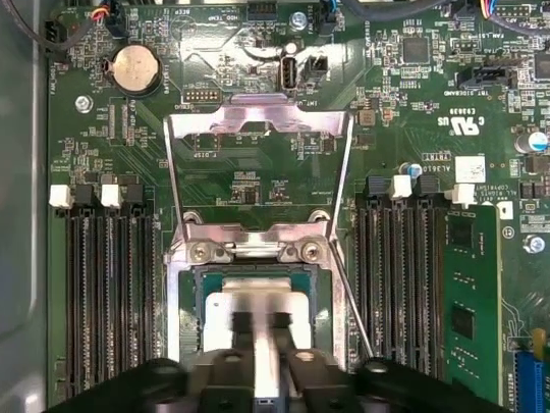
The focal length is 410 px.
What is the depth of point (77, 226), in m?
0.17
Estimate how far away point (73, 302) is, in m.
0.17
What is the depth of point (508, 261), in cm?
17.3
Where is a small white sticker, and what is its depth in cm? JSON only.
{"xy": [470, 167], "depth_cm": 17.4}
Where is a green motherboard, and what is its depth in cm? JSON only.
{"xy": [447, 97], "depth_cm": 17.6}
